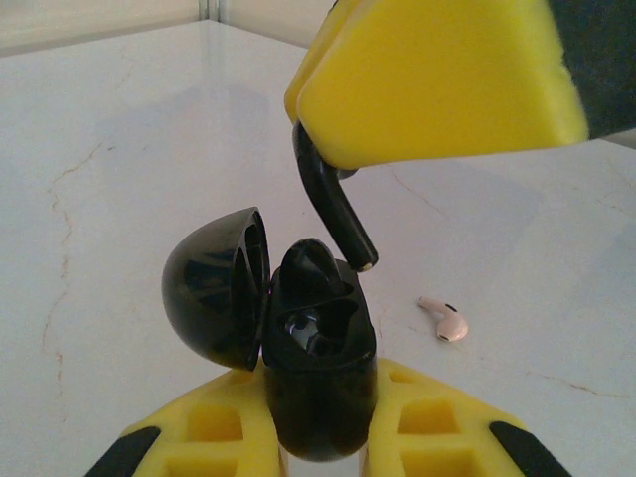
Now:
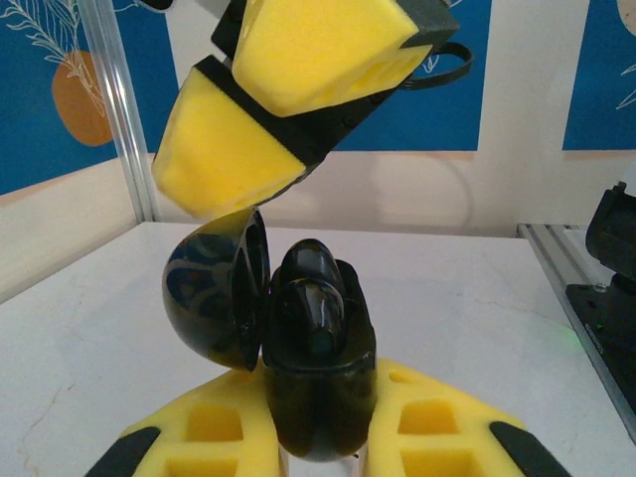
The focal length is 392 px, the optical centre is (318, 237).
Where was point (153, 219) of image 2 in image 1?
[218, 19]
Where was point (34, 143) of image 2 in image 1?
out of view
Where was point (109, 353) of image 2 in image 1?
[155, 130]
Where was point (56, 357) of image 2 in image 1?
[93, 117]
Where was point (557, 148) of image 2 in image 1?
out of view
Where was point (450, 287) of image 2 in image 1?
[564, 180]
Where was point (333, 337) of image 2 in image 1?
on the gripper
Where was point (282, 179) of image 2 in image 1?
moved
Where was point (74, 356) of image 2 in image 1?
[114, 122]
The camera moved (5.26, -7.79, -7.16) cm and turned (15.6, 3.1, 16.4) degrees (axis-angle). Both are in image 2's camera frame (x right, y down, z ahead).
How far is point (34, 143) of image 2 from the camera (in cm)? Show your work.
Same point in image 1: out of view, so can't triangulate
Estimated depth ≈ 59.6 cm
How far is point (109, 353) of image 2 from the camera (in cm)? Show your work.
Same point in image 1: (155, 130)
Lens distortion: small
Corrected for the turn = (155, 130) rotated by (-15.6, -3.1, -16.4) degrees = (125, 290)
Parallax in y = 290 - 353 = -63 px
Pixels from centre = 290 - 237 = 53 px
Depth = (focal length * move down - pixels from centre * move ahead) / parallax = (392 * (-7.79) - 53 * (-7.16)) / (-63) = (-3053.68 - (-379.48)) / (-63) = -2674.2 / (-63) = 42.4 cm
